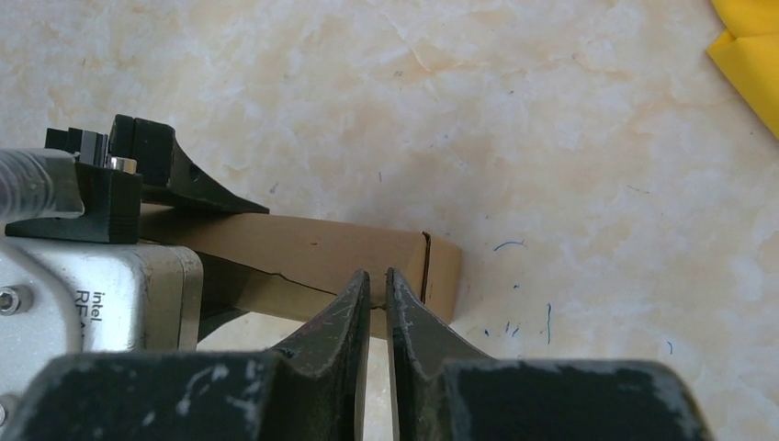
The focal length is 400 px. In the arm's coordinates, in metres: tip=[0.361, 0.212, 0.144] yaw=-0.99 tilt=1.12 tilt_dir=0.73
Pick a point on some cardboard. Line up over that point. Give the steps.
Cardboard: at (282, 261)
Spot straight below the gripper: (437, 294)
Offset right in the image ≈ -0.047 m
Offset up in the image ≈ 0.009 m
Image right, in the arm's axes = (cos(yaw), sin(yaw)) = (cos(-0.99), sin(-0.99)) = (0.549, -0.836)
Image up, in the arm's axes = (-sin(yaw), cos(yaw)) = (0.836, 0.549)
Move = offset right × image right + offset up × image up = -0.047 × (0.549, -0.836) + 0.009 × (0.836, 0.549) = (-0.018, 0.044) m
Target = tip + move = (0.361, 0.212) + (-0.018, 0.044) = (0.343, 0.256) m
Distance to move = √((-0.018)² + 0.044²) = 0.048 m
Lined up to begin with (within 0.02 m)? 0.048 ≥ 0.02, so no
